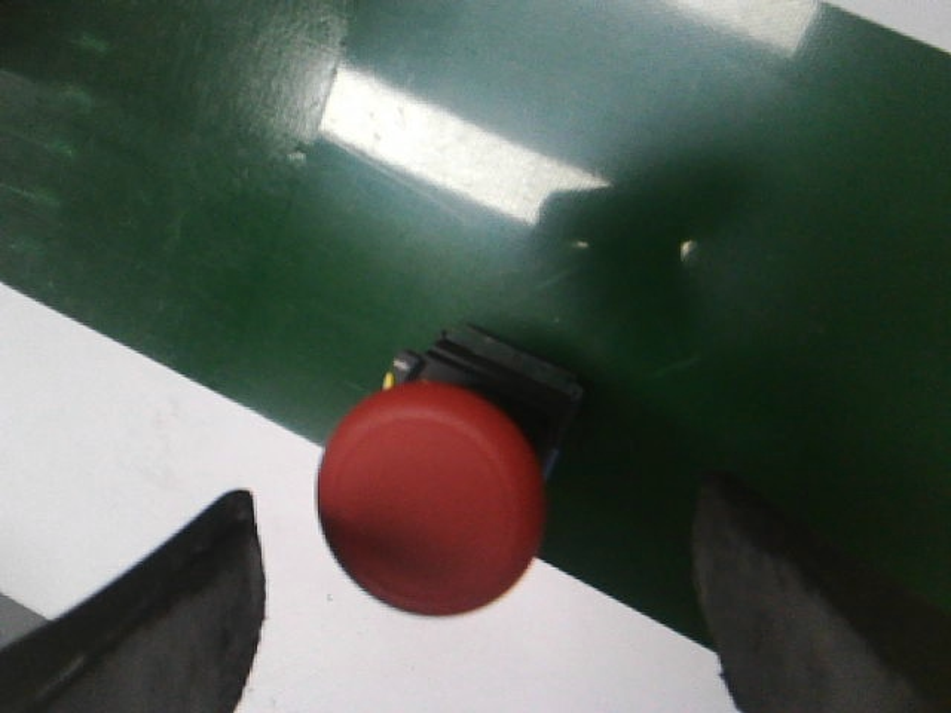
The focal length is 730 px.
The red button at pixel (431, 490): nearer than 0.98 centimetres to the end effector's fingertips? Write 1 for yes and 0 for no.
0
